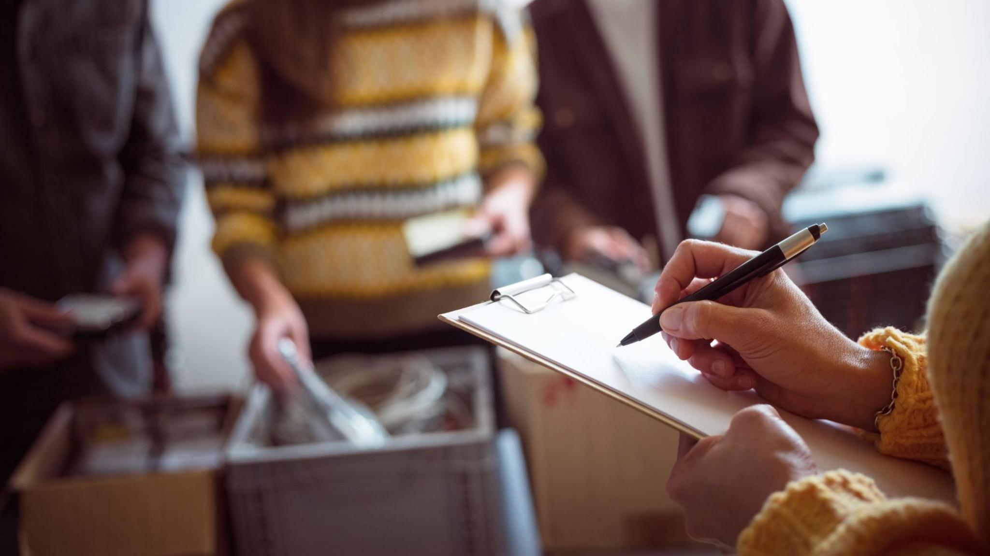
Distance of the black ballpoint pen at (738,277) from the lens in cm?
49.5 centimeters
Say how far the clipboard at (657,373) is from the black ballpoint pen at (738,277). Measure in cm.
7.0 centimeters
I need the actual distance from the spot at pixel (595,372) to the spot at pixel (928,448), not the on-screen one. Measure in cm.
18.6 centimeters
Roughly how far is the spot at pixel (764,467) from the spot at pixel (833,347) in the actual scene in cm?
10.7 centimeters
I'd like the distance from the camera to the spot at pixel (833,347). Measure in cm.
50.8 centimeters
The clipboard at (657,373): less than 20 centimeters from camera? (yes/no)
No
Is the separation between the spot at pixel (928,448) and the camera under 20 centimeters? (yes/no)
No
what is distance of the spot at pixel (764,467) to the camera
Measure in cm.
43.9 centimeters
